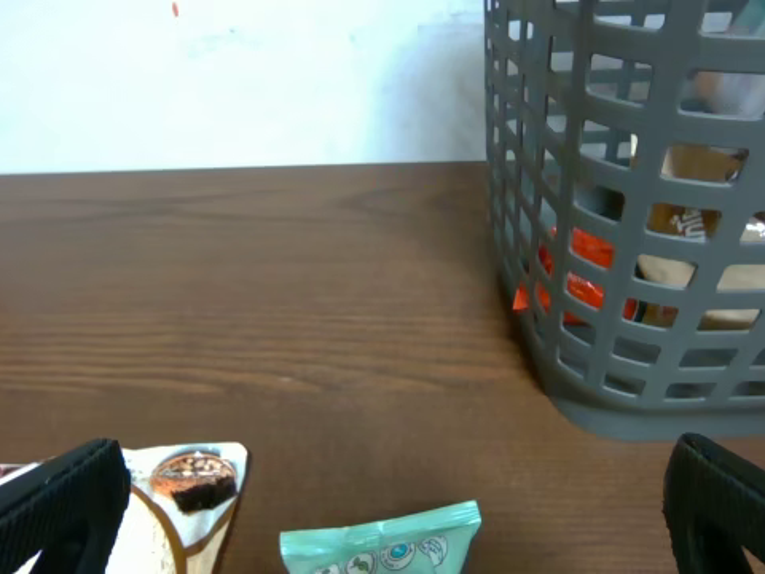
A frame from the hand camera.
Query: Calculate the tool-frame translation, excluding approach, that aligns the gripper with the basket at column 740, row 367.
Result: 17 cm right, 6 cm down
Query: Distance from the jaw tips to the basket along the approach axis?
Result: 12 cm
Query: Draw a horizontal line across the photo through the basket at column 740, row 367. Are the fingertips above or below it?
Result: below
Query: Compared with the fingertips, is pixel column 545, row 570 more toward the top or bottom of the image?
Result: bottom
